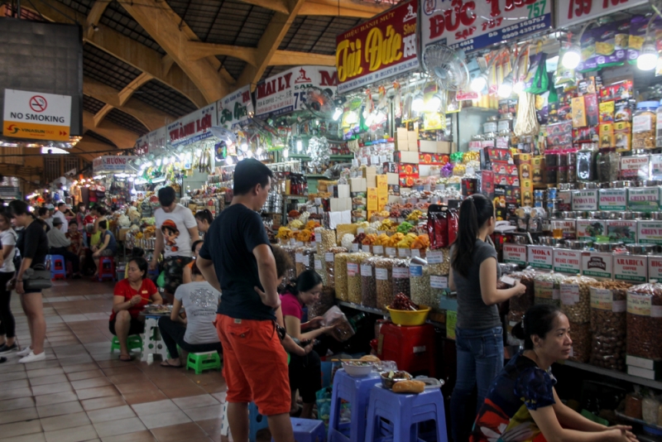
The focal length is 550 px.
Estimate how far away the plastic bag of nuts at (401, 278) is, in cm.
431.2
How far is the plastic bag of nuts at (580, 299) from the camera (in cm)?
307.6
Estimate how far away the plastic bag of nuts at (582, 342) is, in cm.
304.3
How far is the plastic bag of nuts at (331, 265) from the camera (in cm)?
519.1
